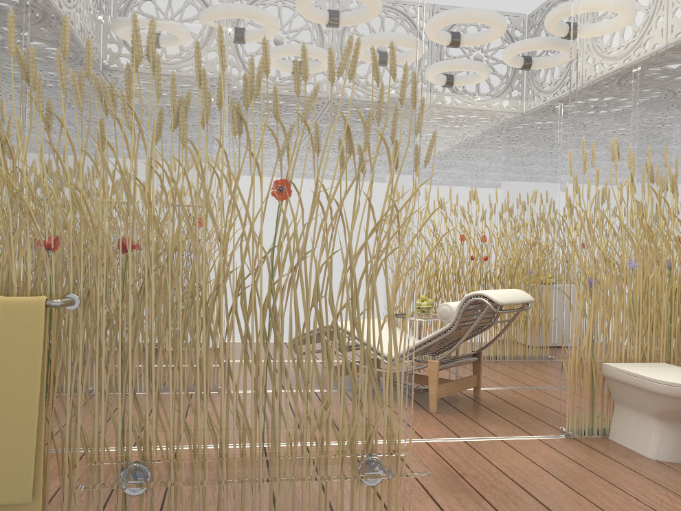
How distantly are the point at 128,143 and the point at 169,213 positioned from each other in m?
0.24

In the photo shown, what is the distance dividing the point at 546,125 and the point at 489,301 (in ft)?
9.18

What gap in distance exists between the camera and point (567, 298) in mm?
3538

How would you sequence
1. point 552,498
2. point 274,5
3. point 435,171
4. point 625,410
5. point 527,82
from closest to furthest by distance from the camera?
point 274,5 < point 552,498 < point 625,410 < point 435,171 < point 527,82

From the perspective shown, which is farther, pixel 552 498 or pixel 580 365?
pixel 580 365

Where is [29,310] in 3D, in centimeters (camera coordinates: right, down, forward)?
(-87, 15, 171)

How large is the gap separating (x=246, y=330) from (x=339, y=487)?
23.3 inches

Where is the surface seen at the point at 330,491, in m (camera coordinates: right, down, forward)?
(-0.03, 0.76, 1.95)

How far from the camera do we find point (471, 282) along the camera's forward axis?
6.00 m

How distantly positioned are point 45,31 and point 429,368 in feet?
9.74

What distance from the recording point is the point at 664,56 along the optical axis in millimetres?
3563

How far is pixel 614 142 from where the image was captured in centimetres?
351

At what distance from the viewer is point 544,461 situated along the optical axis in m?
3.06

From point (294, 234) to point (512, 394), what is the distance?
321cm

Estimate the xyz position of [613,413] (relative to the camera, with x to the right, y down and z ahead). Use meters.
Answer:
(1.57, 0.91, 3.50)

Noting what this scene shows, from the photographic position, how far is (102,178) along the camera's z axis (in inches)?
71.8

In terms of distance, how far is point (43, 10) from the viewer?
5.88ft

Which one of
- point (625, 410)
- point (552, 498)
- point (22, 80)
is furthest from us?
point (625, 410)

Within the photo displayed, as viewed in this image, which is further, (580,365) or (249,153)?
(580,365)

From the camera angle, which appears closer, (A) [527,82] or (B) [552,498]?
(B) [552,498]

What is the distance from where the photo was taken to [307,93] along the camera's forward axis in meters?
1.93

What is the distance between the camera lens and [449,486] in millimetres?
2691

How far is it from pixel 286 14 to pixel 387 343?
1098 mm
